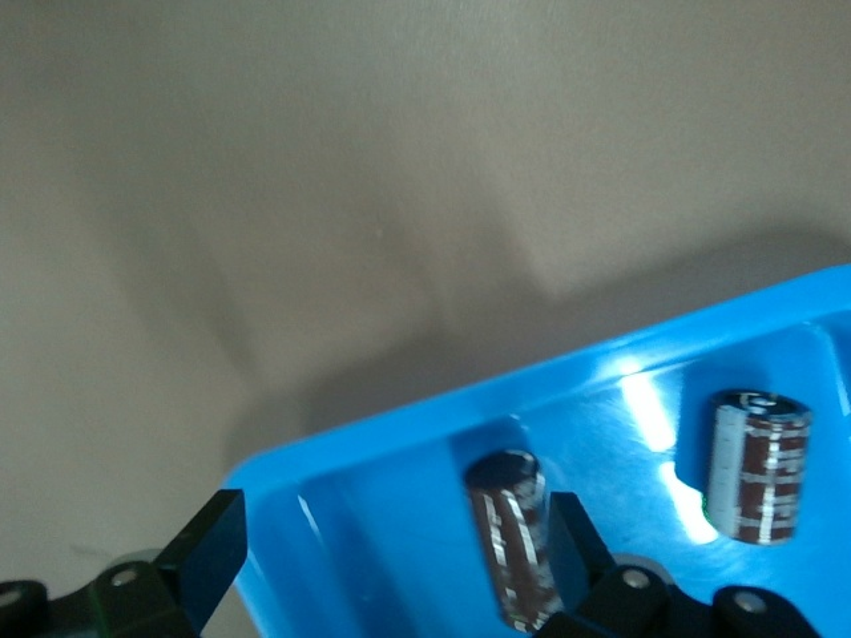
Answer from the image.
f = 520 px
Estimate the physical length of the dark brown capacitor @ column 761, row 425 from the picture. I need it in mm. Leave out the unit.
51
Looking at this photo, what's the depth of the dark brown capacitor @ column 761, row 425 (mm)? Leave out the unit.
165
